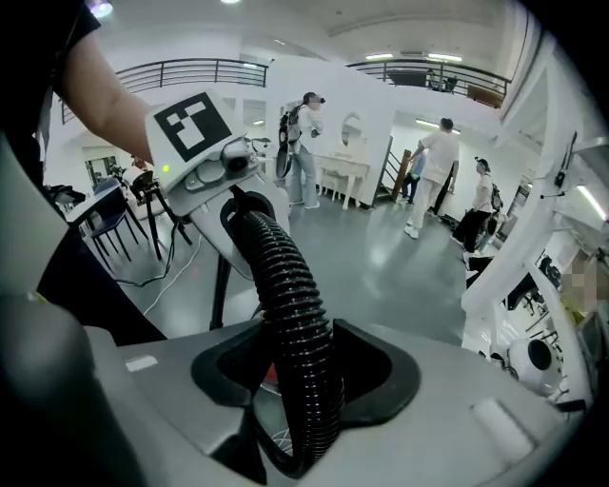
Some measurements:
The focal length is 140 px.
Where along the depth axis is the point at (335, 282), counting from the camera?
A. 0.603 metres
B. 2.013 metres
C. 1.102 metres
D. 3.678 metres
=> C
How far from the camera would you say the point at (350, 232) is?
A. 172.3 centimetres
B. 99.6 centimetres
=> A
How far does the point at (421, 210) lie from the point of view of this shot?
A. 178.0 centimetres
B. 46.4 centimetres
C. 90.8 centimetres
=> A
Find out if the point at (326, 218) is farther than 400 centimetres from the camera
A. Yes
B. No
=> B
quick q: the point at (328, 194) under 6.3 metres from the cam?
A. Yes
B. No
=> A
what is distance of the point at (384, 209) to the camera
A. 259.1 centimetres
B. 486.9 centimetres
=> A
